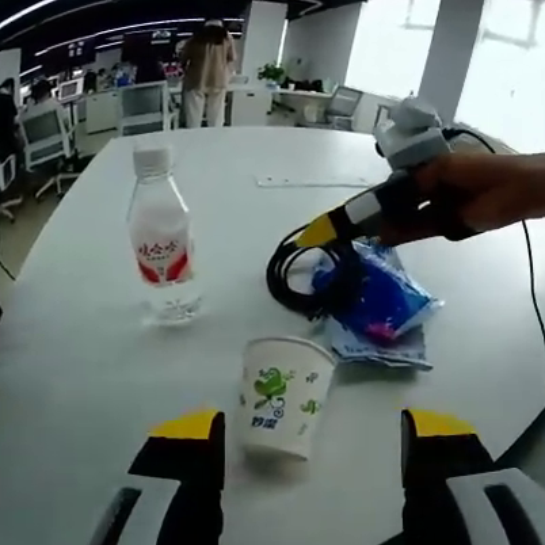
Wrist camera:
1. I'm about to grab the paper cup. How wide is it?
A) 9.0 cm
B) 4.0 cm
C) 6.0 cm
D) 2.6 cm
C
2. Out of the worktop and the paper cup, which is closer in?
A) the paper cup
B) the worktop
A
